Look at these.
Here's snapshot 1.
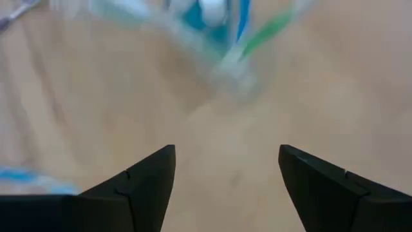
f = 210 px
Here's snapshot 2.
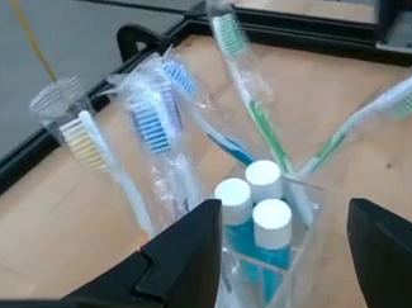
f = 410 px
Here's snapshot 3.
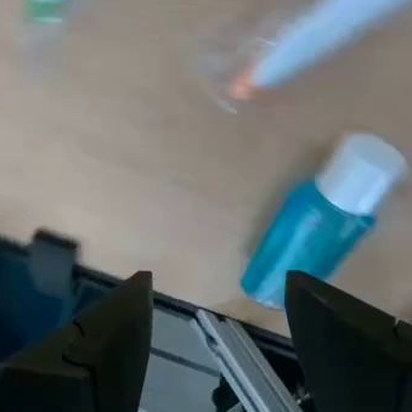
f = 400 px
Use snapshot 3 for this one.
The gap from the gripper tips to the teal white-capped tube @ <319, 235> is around 3.1 in.
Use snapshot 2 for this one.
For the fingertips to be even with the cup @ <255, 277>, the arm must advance 4.1 in.
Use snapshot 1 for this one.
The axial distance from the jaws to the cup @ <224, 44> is 7.7 in.
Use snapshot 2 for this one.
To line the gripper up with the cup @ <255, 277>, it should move 0.2 in left and 4.1 in down.
